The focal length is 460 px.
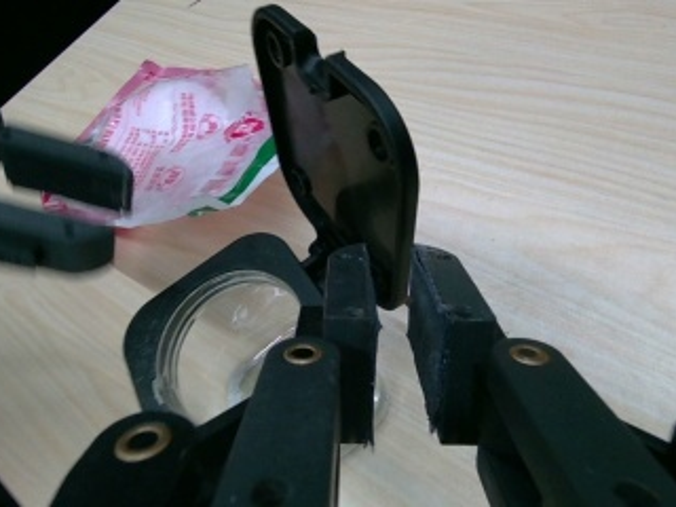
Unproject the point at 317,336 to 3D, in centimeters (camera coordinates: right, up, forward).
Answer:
(-0.3, -1.4, 8.0)

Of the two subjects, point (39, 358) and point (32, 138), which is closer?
point (32, 138)

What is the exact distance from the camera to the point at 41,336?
0.966ft

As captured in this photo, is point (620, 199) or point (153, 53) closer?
point (620, 199)

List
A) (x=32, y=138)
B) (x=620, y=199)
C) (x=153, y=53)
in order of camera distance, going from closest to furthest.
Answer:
(x=32, y=138) → (x=620, y=199) → (x=153, y=53)

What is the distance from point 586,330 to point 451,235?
0.08m

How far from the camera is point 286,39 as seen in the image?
0.324 ft

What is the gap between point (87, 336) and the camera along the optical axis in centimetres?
28.4

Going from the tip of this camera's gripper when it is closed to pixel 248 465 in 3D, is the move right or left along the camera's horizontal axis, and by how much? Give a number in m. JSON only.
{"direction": "left", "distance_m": 0.022}

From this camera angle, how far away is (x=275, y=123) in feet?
0.50

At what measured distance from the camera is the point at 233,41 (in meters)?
0.41

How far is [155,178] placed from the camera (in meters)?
0.28

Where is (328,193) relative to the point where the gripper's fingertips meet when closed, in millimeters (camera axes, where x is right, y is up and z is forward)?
(-14, 24, 23)

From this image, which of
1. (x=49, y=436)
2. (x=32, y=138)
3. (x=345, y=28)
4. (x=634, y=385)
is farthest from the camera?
(x=345, y=28)

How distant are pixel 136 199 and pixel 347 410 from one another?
0.804 feet

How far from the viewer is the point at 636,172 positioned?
240 millimetres

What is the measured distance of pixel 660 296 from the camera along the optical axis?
0.675ft

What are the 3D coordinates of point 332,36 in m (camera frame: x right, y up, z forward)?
(-0.004, 0.175, 0.370)

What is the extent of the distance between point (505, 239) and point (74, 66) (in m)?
0.45

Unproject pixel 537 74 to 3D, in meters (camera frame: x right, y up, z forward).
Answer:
(0.130, 0.116, 0.293)

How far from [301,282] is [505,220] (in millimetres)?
135

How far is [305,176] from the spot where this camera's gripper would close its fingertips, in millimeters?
60

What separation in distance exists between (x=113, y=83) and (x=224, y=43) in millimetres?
112

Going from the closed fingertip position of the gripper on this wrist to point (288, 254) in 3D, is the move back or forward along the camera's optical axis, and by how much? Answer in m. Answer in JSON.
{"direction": "forward", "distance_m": 0.060}

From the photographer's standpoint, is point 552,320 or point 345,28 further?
point 345,28

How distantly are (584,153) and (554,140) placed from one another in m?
0.02

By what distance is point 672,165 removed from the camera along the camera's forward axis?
9.29 inches
